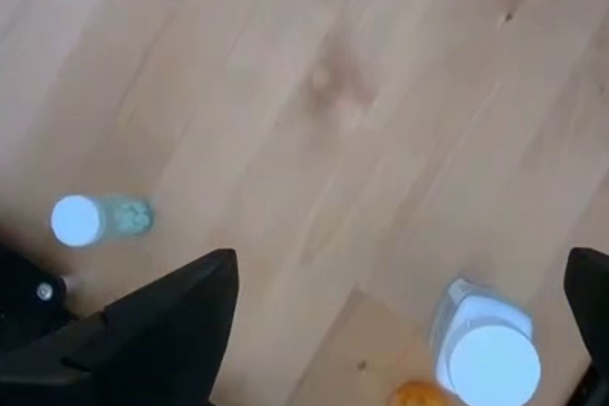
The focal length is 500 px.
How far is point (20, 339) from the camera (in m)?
0.29
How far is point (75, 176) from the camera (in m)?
0.32
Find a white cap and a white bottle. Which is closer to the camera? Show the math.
White cap: at (75, 220), depth ≈ 25.2 cm
White bottle: at (489, 365), depth ≈ 21.4 cm
Compare the depths: 21.4 < 25.2
Closer to the camera: white bottle
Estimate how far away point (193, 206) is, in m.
0.31
